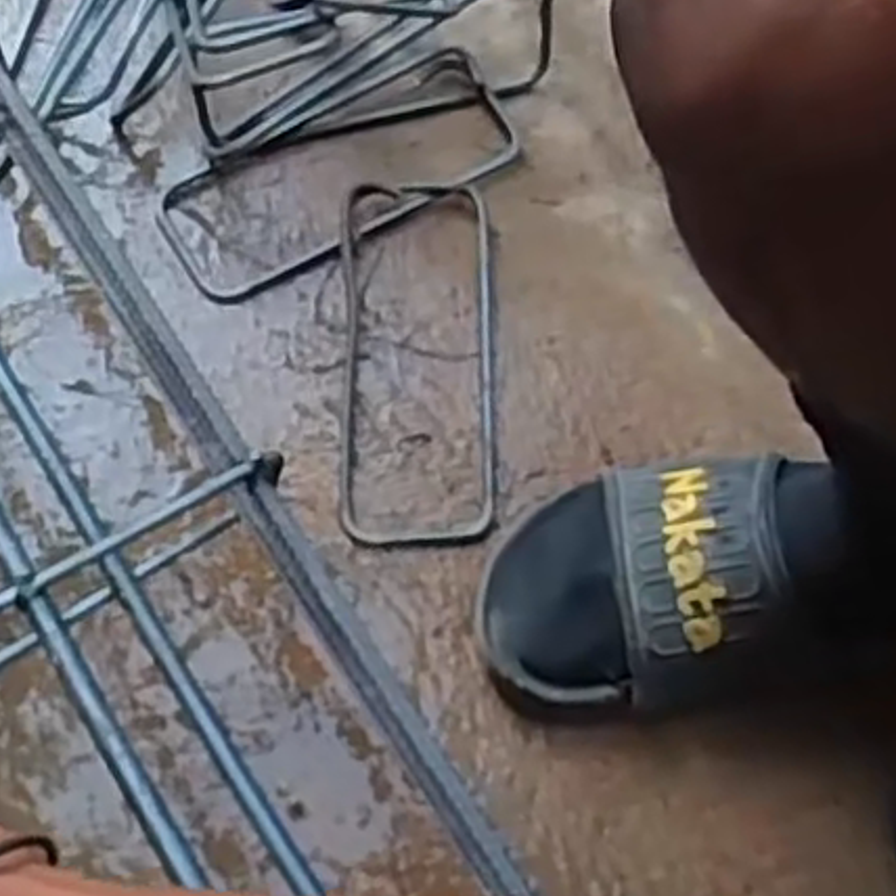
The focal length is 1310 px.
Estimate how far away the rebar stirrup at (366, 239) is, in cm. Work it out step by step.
Edges: (419, 184), (417, 550)
Physical size: about 18.2 cm
Size in pixels = sqrt((419 - 417)^2 + (550 - 184)^2) = 366 px
Distance from the camera = focal length * physical size / size in pixels = 1310 * 18.2 / 366 = 65.1 cm
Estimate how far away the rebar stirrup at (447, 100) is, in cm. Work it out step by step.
Edges: (171, 254), (505, 90)
Physical size: about 19.6 cm
Size in pixels = sqrt((505 - 171)^2 + (254 - 90)^2) = 372 px
Distance from the camera = focal length * physical size / size in pixels = 1310 * 19.6 / 372 = 69.0 cm
